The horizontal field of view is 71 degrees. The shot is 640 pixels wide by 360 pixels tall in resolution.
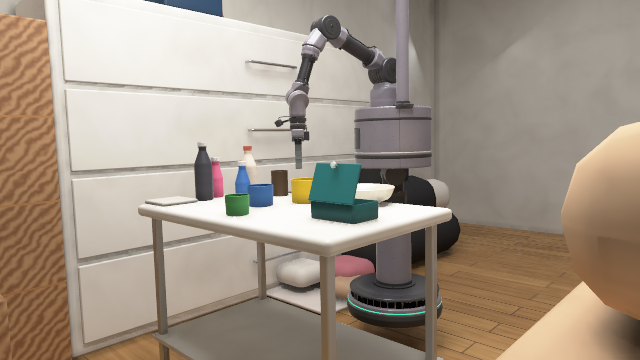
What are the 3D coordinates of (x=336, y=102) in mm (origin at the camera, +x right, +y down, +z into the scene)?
(116, -543, 3139)

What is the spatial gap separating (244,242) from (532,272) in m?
1.966

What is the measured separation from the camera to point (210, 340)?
1.585 meters

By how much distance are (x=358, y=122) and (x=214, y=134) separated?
87.6 cm

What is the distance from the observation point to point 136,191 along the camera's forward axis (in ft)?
6.979

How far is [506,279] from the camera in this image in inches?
115.25

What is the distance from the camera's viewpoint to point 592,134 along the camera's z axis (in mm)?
3961

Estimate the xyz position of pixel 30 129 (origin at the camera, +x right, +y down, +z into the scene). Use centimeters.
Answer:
(-116.1, -20.3, 179.6)

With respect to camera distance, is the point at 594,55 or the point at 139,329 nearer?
the point at 139,329

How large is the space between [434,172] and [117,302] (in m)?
3.788

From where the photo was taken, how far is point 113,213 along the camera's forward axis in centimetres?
205.5

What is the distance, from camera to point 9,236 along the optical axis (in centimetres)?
176.1

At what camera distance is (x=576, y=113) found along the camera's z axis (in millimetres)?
4035

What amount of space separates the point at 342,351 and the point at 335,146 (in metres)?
1.839

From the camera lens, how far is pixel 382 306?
1.914 metres

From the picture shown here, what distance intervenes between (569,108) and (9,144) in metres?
4.215

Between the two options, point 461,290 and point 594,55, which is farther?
point 594,55

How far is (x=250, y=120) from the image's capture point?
2593 mm

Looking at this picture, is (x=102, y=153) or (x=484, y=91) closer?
(x=102, y=153)

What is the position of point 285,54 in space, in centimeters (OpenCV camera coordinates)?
(-21.3, -77.5, 276.3)

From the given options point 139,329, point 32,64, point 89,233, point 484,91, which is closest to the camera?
point 32,64

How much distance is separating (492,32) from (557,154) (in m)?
1.371

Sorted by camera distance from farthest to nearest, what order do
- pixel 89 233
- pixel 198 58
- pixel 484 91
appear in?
pixel 484 91
pixel 198 58
pixel 89 233
